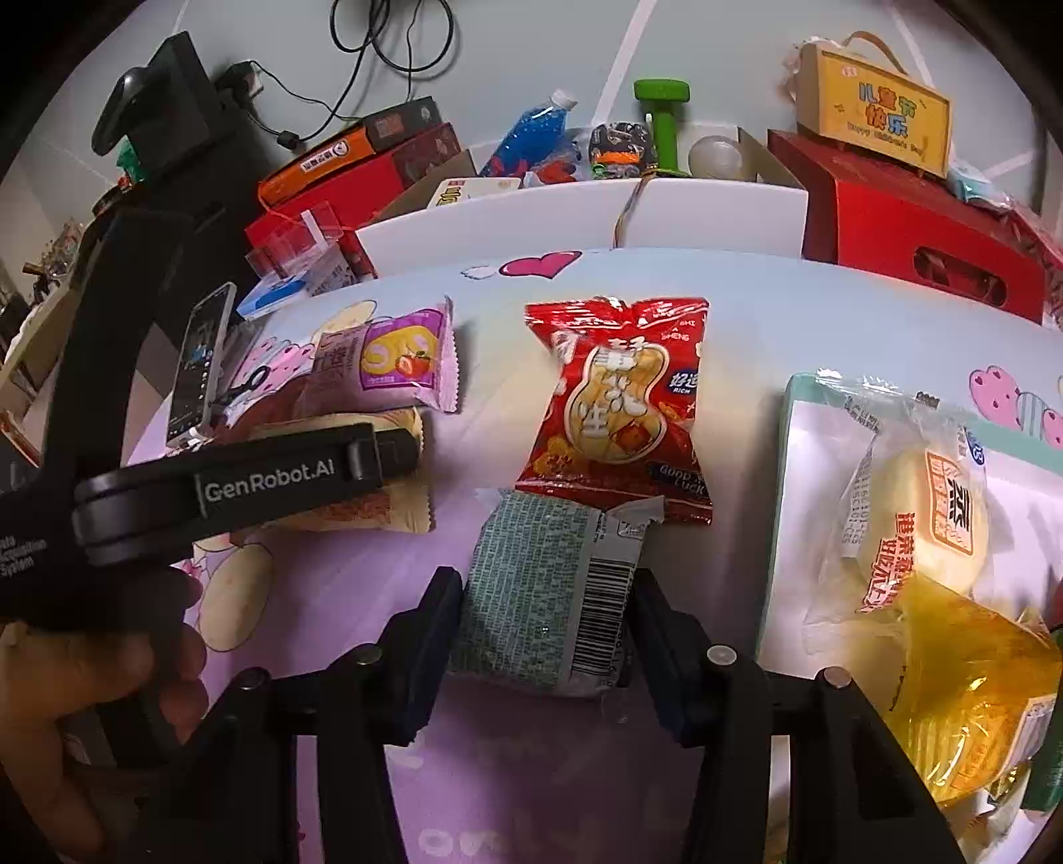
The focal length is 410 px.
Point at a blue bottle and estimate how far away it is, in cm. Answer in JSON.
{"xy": [531, 133], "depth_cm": 39.8}
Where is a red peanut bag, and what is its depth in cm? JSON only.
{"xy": [624, 405], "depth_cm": 13.3}
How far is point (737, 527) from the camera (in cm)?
13.5
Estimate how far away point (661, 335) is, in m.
0.140
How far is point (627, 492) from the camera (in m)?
0.132
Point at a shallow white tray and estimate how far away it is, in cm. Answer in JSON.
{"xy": [784, 465], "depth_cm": 11.7}
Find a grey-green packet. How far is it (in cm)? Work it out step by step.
Position in the image: (551, 598)
Endpoints: (471, 563), (626, 603)
Apparent size = √((626 − 471)² + (603 − 563)²) = 160 px
Actual size ≈ 4.6 cm
Distance = focal length × actual size ÷ apparent size = 410 × 4.6 ÷ 160 = 11.8 cm
